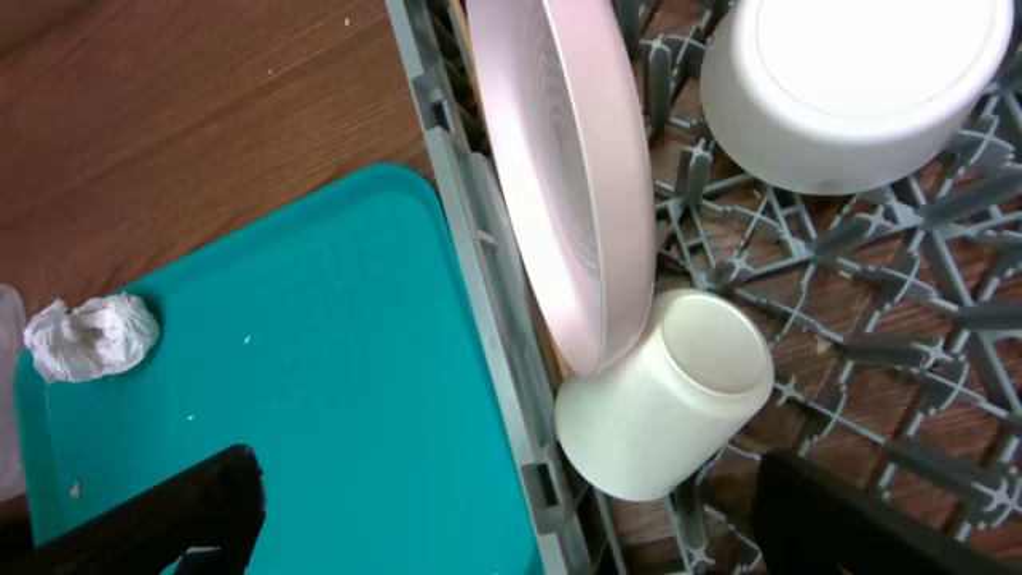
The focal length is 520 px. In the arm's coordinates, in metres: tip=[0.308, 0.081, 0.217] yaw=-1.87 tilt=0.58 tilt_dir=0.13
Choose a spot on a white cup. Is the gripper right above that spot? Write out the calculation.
White cup: pixel (650, 414)
Where the gripper would land: (586, 396)
Offset right in the picture: about 0.025 m
Offset up in the picture: about -0.004 m
Picture right, in the arm's axes = (cos(yaw), sin(yaw)) = (cos(-1.87), sin(-1.87)) = (-0.295, -0.956)
Picture up, in the arm's axes = (-sin(yaw), cos(yaw)) = (0.956, -0.295)
Move = offset right * picture right + offset up * picture up = 0.025 * (-0.295, -0.956) + (-0.004) * (0.956, -0.295) = (-0.011, -0.023) m
New position = tip + move = (0.308, 0.081) + (-0.011, -0.023) = (0.297, 0.058) m
Length of the move = sqrt((-0.011)^2 + (-0.023)^2) = 0.025 m
Lined up (within 0.02 m)? 0.025 >= 0.02, so no
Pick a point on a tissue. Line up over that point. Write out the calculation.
Tissue: pixel (87, 344)
Where the gripper would land: (586, 396)
Offset right in the picture: about -0.383 m
Offset up in the picture: about 0.015 m
Picture right, in the arm's axes = (cos(yaw), sin(yaw)) = (cos(-1.87), sin(-1.87)) = (-0.295, -0.956)
Picture up, in the arm's axes = (-sin(yaw), cos(yaw)) = (0.956, -0.295)
Move = offset right * picture right + offset up * picture up = -0.383 * (-0.295, -0.956) + 0.015 * (0.956, -0.295) = (0.127, 0.362) m
New position = tip + move = (0.308, 0.081) + (0.127, 0.362) = (0.435, 0.443) m
Length of the move = sqrt(0.127^2 + 0.362^2) = 0.384 m
Lined up before moving (within 0.02 m)? 0.384 >= 0.02, so no
